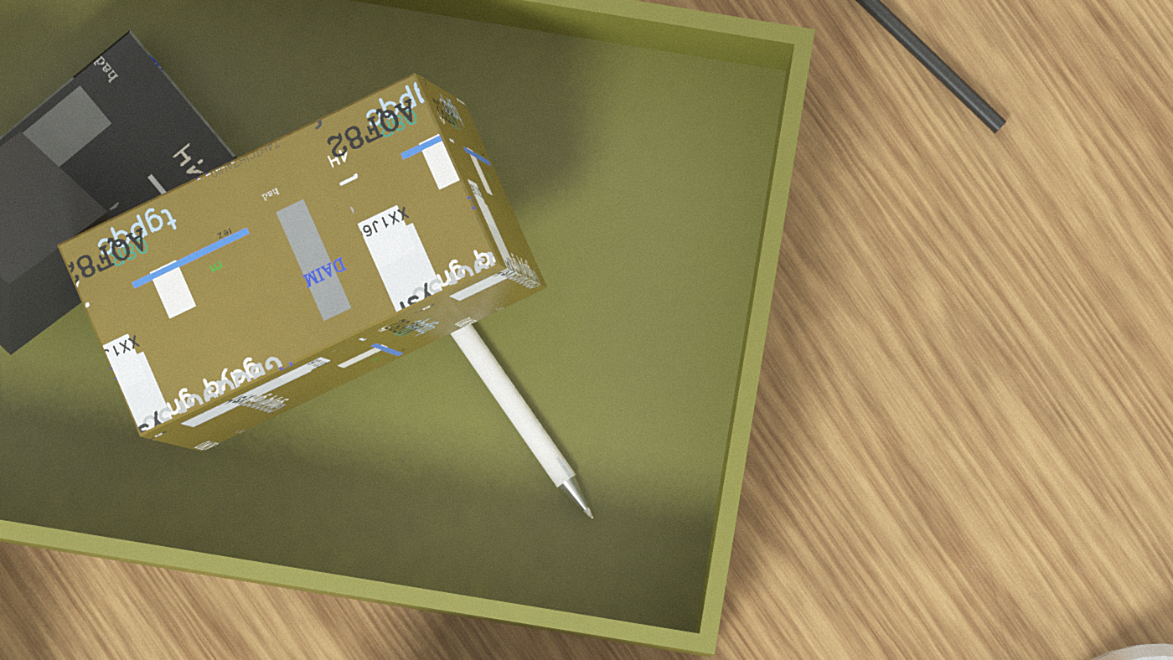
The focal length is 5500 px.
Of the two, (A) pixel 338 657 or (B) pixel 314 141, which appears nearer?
(B) pixel 314 141

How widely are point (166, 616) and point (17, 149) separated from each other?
0.17 meters

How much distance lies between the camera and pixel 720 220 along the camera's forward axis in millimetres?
1808

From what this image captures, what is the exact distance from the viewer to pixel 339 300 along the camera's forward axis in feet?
5.53

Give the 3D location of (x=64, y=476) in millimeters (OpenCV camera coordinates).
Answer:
(-171, 48, 1802)

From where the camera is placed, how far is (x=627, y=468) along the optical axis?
1802 millimetres

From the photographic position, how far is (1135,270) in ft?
5.94

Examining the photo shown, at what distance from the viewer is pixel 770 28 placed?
5.708 ft

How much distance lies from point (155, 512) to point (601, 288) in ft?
0.54

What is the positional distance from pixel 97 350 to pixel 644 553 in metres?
0.19

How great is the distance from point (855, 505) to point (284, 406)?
0.19 m

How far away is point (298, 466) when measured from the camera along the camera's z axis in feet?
5.91

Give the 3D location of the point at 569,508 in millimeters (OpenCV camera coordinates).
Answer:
(-6, 59, 1801)

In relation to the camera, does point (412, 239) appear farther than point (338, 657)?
No

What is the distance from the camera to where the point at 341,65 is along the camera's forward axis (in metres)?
1.81

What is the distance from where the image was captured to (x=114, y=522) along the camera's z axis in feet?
5.91
